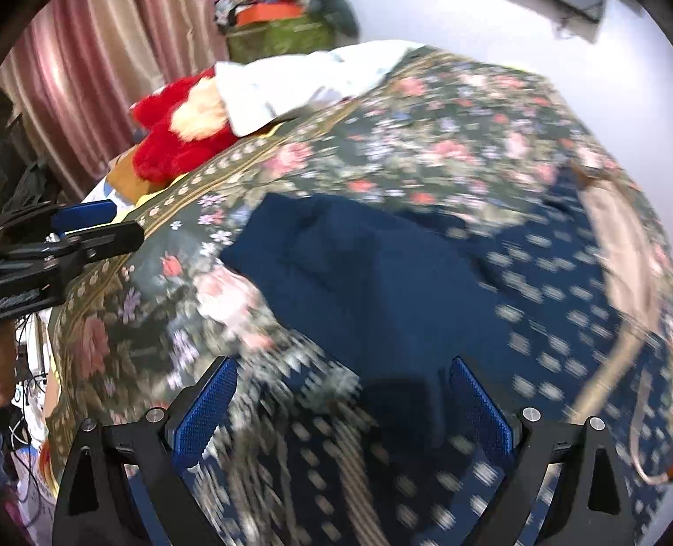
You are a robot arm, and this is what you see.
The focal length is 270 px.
shallower of pixel x=254, y=204 and pixel x=414, y=448: pixel x=414, y=448
distance from camera to pixel x=332, y=246 (cm): 20.0
pixel x=313, y=248 vs pixel x=233, y=168 nearer: pixel x=313, y=248
pixel x=409, y=187 to pixel x=332, y=246 dist (cm): 11.0
